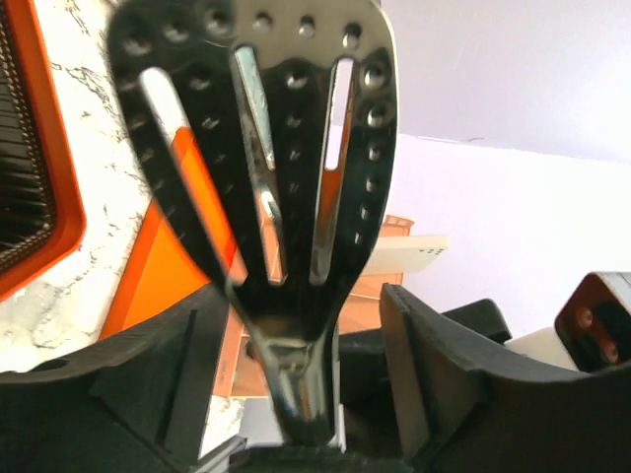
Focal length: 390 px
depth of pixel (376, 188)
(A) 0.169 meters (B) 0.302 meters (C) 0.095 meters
C
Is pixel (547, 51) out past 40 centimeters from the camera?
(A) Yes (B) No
A
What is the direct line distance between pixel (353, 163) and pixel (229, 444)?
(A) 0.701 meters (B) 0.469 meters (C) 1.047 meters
A
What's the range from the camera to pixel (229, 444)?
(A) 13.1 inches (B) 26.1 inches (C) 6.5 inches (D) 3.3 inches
B
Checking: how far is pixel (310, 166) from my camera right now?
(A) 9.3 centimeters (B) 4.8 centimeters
A
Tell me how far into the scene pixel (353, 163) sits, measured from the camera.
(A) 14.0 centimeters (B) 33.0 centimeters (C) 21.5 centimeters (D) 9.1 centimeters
D
